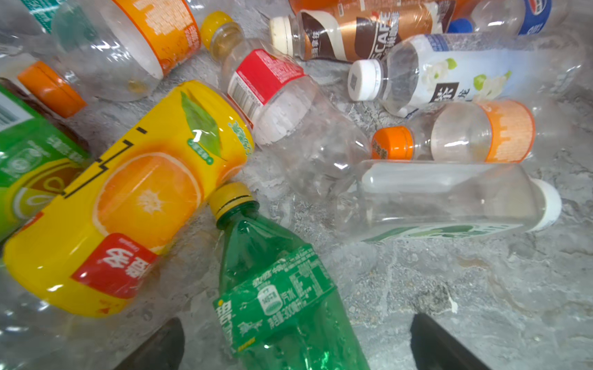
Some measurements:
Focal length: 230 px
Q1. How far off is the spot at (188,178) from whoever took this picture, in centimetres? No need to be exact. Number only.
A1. 13

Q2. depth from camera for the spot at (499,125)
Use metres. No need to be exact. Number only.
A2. 0.17

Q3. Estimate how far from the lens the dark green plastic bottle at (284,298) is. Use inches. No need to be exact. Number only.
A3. 5

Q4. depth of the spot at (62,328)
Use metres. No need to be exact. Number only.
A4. 0.14

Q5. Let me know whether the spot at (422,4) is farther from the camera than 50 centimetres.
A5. No

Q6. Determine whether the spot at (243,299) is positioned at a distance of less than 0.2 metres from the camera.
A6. Yes

